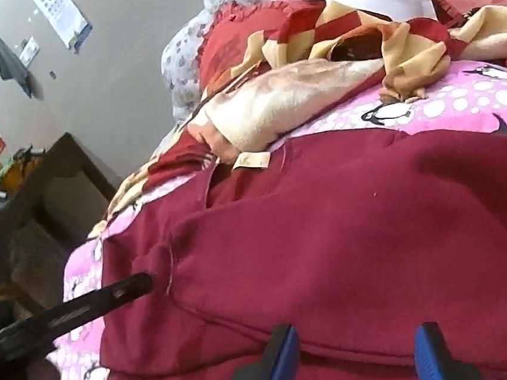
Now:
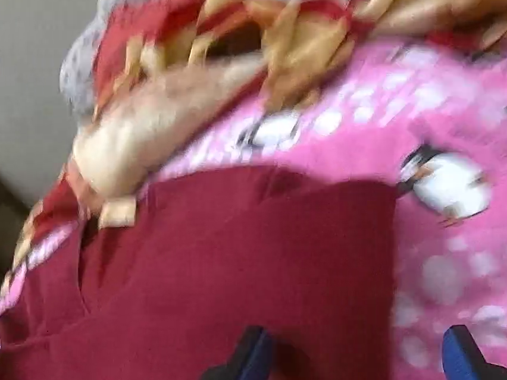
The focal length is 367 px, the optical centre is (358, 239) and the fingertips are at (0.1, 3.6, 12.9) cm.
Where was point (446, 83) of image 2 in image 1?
out of view
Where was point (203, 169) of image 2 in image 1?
[338, 129]
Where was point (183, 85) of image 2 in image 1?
[314, 72]
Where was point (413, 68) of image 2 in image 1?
[496, 78]
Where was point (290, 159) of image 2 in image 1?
[407, 128]
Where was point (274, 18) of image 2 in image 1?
[391, 32]
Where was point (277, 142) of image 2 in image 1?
[396, 118]
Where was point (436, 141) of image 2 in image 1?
out of view
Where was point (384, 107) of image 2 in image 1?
[474, 102]
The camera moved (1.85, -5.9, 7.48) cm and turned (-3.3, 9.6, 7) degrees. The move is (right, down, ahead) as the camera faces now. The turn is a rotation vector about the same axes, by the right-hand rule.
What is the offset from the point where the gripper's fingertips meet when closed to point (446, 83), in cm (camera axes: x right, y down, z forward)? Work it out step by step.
Match in image 1: out of view, so can't triangulate
Depth by eye ~ 20.6 cm
Right of the camera ~ 5.4 cm
Down from the camera ~ -9.6 cm
Offset = (right, down, depth) - fingertips = (5.4, -9.6, 20.6) - (0.1, 3.6, 12.9) = (5.3, -13.2, 7.7) cm
If I closed now, would that point be between the fingertips? no
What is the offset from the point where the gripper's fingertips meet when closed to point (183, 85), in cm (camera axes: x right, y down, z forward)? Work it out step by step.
Match in image 1: (314, 72)
Lens distortion: too large to triangulate
Depth by eye ~ 26.7 cm
Right of the camera ~ -14.9 cm
Down from the camera ~ -13.1 cm
Offset = (right, down, depth) - fingertips = (-14.9, -13.1, 26.7) - (0.1, 3.6, 12.9) = (-15.0, -16.7, 13.8) cm
If I closed now, would that point be between the fingertips? no
